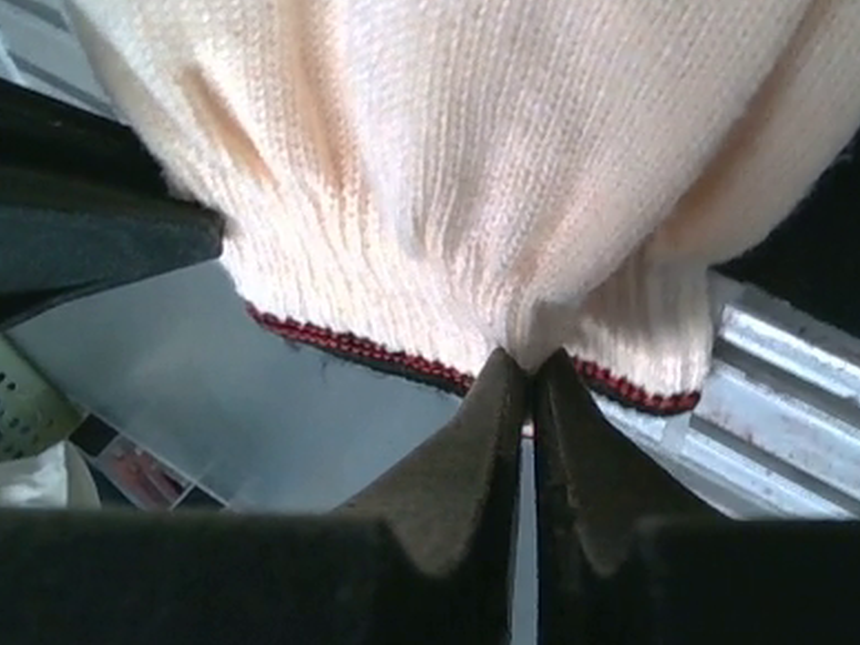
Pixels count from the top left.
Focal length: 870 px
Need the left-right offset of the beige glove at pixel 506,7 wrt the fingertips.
left 0.2 centimeters

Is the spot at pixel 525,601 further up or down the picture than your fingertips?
down

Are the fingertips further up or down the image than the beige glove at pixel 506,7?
down

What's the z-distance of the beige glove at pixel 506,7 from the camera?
9.2 centimeters

